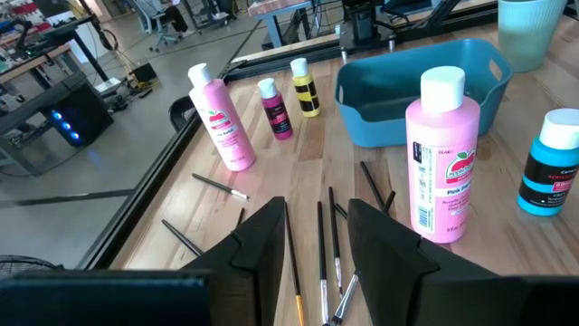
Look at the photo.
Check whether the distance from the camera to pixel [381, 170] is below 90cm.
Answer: yes
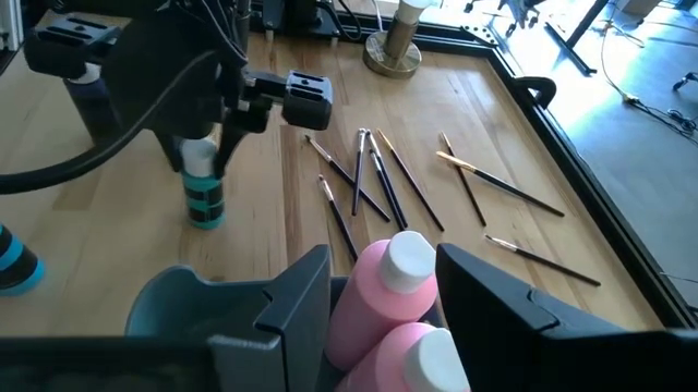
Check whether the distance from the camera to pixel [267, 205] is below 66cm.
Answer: yes
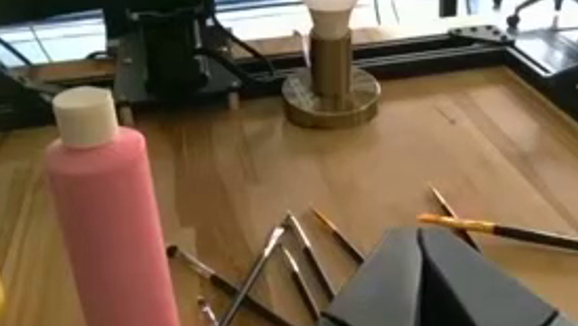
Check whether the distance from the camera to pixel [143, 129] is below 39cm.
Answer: no
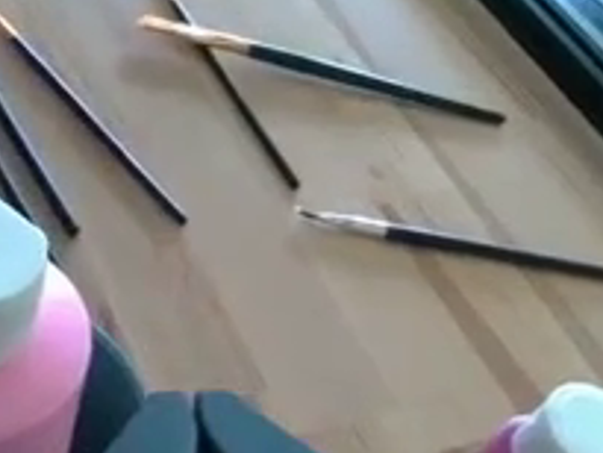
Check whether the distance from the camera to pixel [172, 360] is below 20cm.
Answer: no
